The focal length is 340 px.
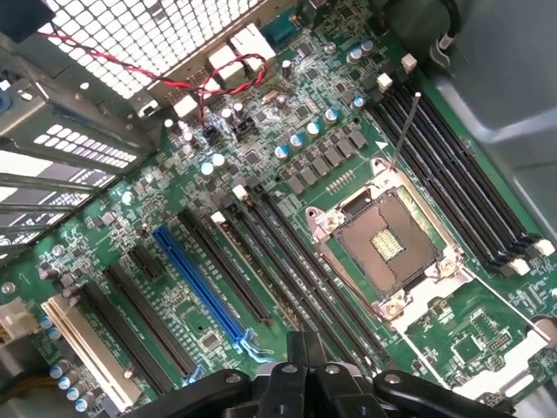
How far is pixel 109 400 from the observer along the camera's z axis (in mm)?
230

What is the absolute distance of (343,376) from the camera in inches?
3.78

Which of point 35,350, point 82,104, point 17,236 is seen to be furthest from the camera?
point 35,350

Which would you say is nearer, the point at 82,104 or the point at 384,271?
the point at 82,104

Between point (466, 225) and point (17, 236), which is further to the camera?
point (466, 225)

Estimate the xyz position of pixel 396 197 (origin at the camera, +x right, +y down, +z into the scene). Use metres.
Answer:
(0.080, -0.011, 0.232)

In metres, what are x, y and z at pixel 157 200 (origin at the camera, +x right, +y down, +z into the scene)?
(-0.082, -0.008, 0.233)

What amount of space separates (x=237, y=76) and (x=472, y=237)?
188mm

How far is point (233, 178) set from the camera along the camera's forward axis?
0.766 ft

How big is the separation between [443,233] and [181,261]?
17.7cm

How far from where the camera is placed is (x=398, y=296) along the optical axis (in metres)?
0.23

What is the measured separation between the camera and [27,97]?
0.398 ft

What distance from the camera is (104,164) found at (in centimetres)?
19.7

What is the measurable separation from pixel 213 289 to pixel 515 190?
0.712 feet

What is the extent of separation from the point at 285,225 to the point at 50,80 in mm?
147

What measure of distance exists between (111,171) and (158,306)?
95mm

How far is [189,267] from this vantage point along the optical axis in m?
0.22

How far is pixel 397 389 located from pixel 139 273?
0.19 m

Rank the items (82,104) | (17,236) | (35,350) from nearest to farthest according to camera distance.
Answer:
(82,104), (17,236), (35,350)

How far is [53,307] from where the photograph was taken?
21.7cm

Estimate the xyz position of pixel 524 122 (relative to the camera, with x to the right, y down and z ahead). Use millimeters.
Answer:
(141, -52, 193)

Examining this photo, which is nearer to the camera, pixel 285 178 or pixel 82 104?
pixel 82 104

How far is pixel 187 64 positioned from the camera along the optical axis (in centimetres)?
20.0
